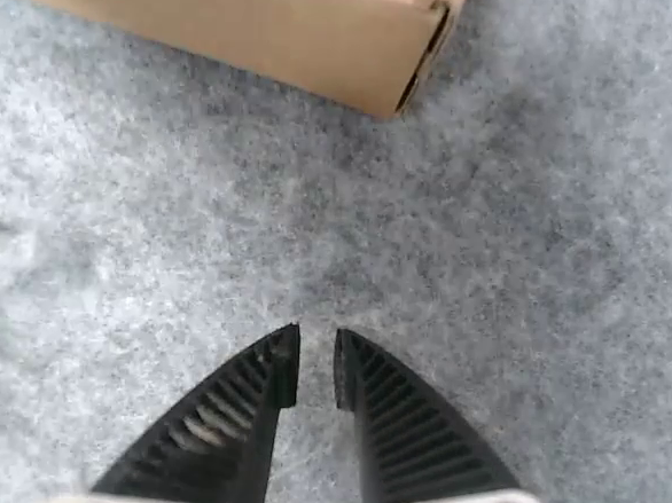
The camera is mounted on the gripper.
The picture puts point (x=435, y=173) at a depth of seventeen centimetres.
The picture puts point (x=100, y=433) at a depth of fifteen centimetres.
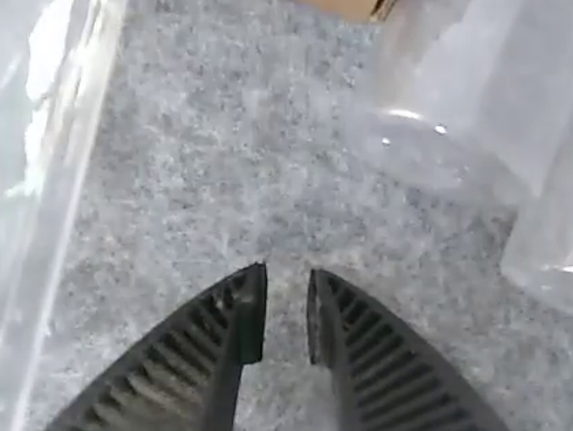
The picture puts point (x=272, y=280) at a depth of sixteen centimetres.
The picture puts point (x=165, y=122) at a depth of sixteen centimetres.
